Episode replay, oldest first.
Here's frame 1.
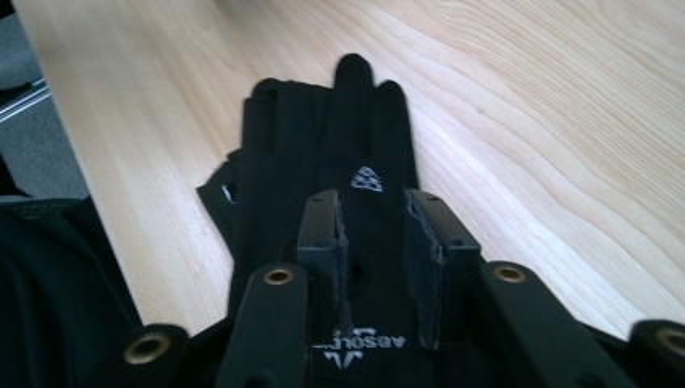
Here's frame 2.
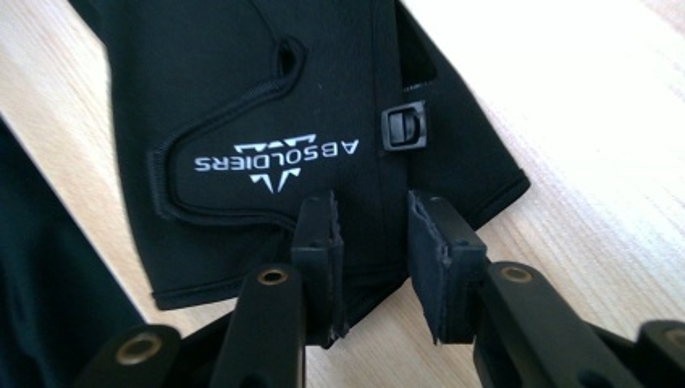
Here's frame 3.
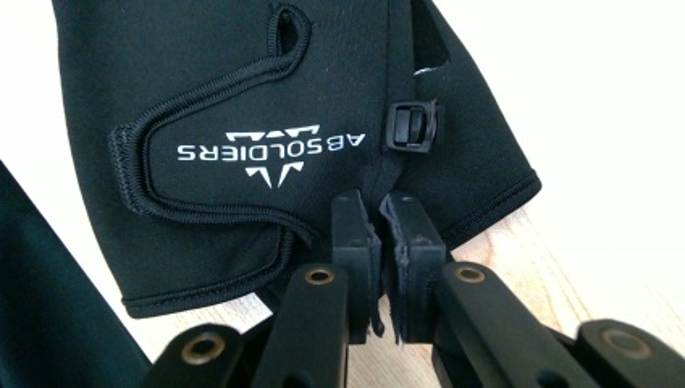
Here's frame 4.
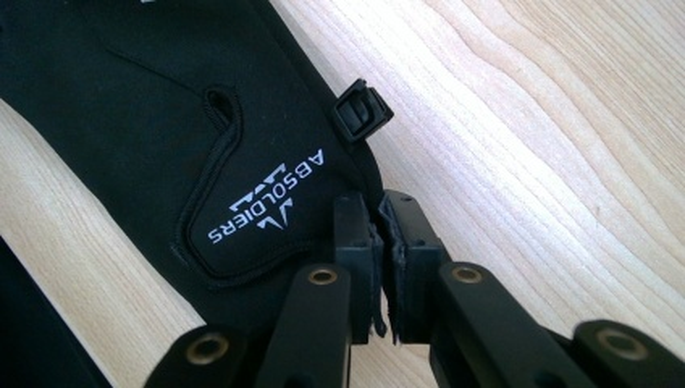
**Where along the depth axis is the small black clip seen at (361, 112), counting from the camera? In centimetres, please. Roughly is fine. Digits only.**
10

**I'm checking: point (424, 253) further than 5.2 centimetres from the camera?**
yes

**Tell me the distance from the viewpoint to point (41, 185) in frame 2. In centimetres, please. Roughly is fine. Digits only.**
17

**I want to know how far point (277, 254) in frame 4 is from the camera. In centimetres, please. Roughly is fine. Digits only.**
10

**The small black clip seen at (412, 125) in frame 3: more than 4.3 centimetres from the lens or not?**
yes

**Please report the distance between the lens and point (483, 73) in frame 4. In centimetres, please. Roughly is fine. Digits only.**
17

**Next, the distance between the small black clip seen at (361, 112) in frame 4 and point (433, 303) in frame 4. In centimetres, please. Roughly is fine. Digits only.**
5

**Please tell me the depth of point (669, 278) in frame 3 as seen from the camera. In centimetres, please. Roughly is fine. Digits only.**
11

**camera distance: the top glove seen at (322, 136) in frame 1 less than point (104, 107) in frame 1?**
yes

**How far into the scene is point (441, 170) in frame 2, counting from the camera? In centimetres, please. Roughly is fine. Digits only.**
10

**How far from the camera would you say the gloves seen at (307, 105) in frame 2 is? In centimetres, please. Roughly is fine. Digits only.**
10

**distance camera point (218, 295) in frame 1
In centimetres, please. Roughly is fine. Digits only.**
19

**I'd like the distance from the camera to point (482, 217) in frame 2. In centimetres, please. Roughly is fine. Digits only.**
12

